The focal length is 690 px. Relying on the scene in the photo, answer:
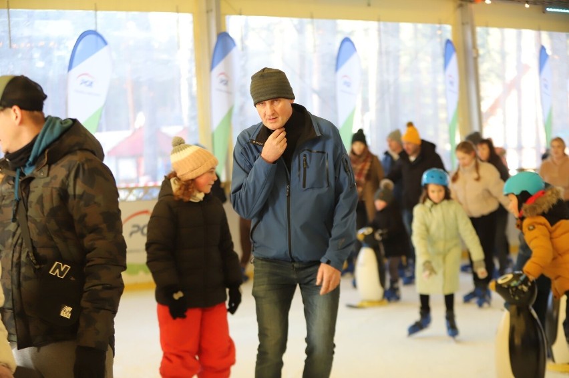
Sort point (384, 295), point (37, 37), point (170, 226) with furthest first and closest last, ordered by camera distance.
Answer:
point (37, 37) > point (384, 295) > point (170, 226)

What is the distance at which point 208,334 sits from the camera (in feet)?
10.8

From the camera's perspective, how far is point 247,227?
26.9 ft

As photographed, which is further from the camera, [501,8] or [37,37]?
[501,8]

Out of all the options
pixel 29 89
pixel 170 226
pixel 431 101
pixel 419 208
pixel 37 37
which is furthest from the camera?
pixel 431 101

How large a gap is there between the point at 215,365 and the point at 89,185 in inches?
61.2

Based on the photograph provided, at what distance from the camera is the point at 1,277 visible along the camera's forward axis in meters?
1.99

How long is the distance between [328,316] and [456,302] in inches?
156

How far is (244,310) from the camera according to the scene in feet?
20.8

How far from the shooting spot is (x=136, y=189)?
8.20 meters

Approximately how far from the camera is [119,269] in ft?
6.63

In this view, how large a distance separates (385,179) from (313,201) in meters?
4.73

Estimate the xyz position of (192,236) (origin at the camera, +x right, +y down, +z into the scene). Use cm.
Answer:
(-44, 23, 328)

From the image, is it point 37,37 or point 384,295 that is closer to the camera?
point 384,295

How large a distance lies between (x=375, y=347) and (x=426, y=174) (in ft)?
4.32

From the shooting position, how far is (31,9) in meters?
7.91

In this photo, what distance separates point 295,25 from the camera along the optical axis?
29.6ft

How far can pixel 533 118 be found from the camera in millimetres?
10750

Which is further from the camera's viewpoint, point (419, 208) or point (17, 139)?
point (419, 208)

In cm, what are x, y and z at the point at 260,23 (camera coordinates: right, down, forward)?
(-31, -214, 885)

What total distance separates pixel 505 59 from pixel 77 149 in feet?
31.2

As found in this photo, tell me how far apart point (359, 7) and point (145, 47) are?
3.01 metres

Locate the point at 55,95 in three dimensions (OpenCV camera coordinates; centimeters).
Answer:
(-265, -109, 798)
